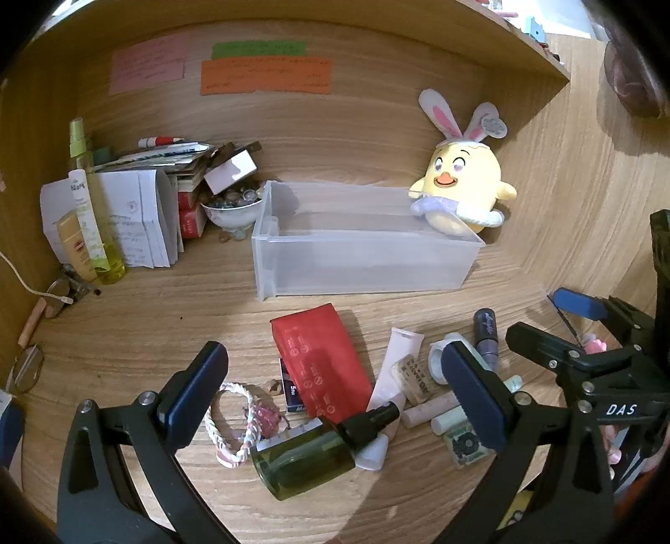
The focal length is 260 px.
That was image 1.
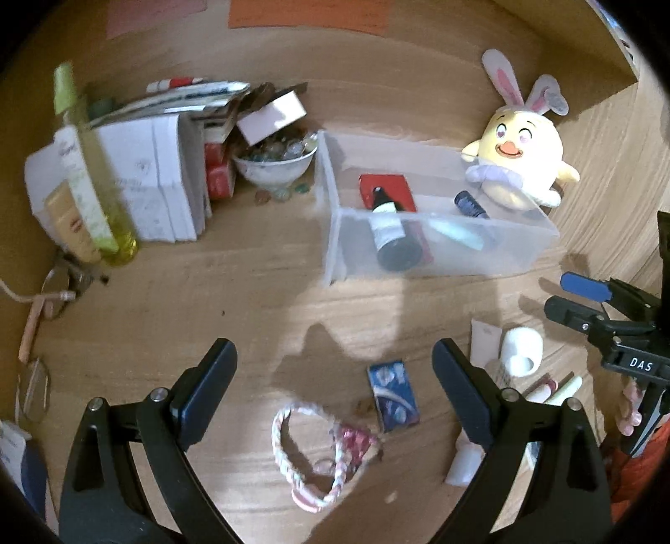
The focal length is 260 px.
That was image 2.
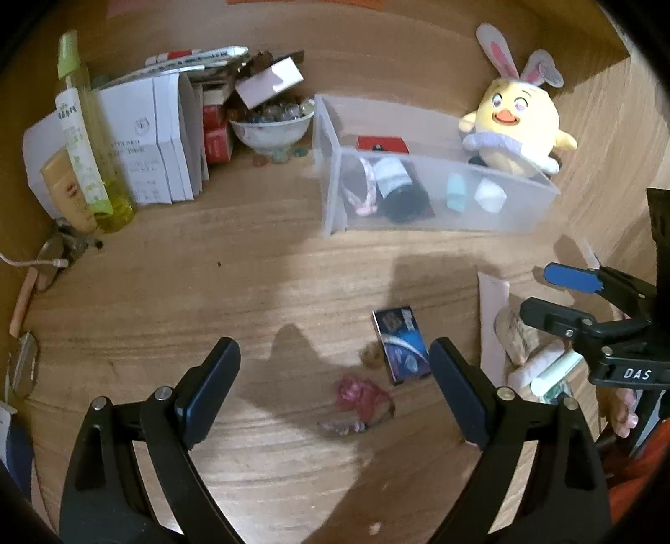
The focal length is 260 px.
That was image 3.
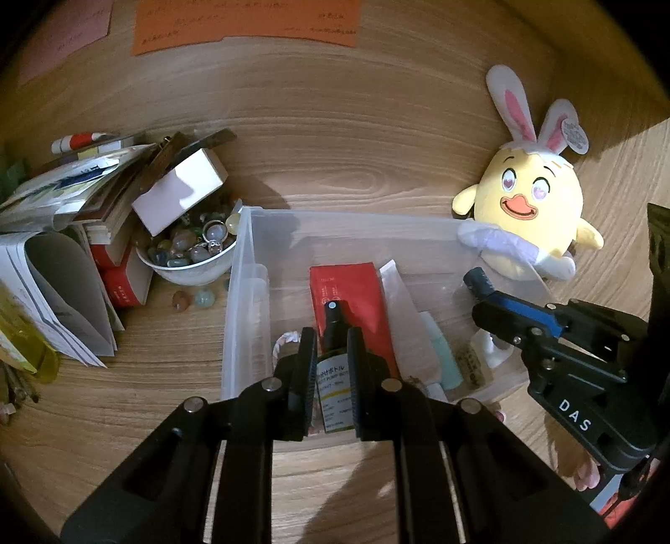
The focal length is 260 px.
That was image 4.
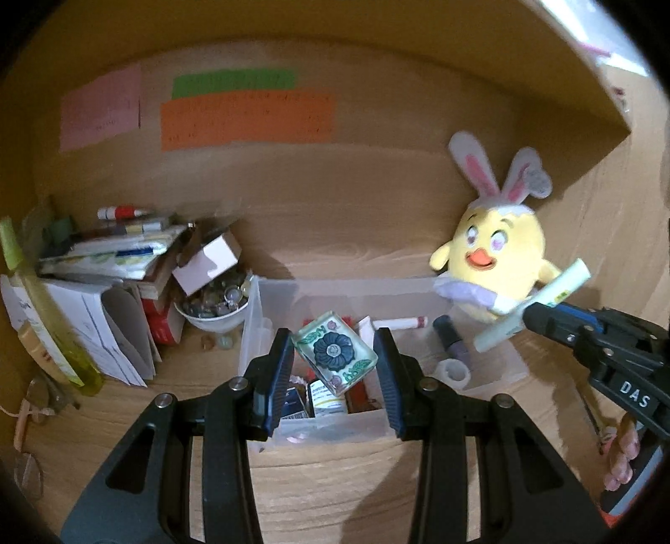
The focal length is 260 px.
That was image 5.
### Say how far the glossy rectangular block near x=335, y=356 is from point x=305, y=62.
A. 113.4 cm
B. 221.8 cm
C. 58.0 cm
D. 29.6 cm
D.

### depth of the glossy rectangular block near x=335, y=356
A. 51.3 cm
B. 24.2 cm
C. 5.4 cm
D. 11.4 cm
D.

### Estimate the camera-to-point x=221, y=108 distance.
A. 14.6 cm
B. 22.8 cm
B.

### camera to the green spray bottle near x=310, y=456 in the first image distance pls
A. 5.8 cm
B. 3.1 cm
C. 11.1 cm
C.

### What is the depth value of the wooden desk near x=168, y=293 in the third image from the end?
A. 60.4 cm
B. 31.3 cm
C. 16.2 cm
C.

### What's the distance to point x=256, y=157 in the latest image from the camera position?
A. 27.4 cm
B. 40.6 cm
A.

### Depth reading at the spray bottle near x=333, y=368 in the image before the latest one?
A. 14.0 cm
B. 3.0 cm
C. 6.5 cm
A.

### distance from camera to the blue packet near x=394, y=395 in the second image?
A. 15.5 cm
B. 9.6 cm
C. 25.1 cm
A.

